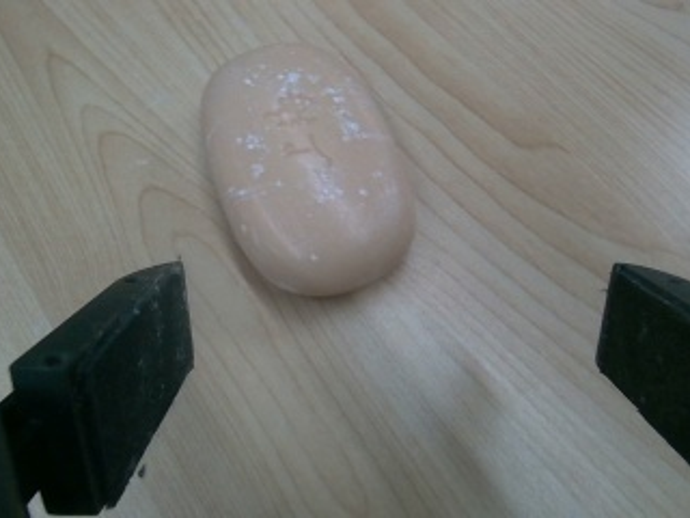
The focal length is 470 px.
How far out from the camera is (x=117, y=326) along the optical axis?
7.1cm

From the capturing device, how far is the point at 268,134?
141mm

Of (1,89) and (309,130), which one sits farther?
(1,89)

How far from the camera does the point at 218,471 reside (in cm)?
13.2

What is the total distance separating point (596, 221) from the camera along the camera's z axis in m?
0.16

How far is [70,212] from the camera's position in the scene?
0.532 ft

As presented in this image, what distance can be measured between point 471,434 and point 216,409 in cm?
7.4

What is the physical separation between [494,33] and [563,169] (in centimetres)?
6.7

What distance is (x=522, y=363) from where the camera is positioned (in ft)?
0.46

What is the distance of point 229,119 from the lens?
0.14 metres

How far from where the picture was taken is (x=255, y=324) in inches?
5.78

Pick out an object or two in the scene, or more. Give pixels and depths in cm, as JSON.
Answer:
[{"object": "table", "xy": [570, 139], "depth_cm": 17.1}]

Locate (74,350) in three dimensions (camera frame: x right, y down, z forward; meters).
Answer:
(-0.036, 0.012, 0.063)

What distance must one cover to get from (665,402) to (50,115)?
8.14 inches

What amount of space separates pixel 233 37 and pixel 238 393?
140 mm

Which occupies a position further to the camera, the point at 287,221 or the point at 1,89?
the point at 1,89

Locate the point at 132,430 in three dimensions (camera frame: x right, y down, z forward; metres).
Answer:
(-0.033, 0.027, 0.074)

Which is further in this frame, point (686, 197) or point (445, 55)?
point (445, 55)
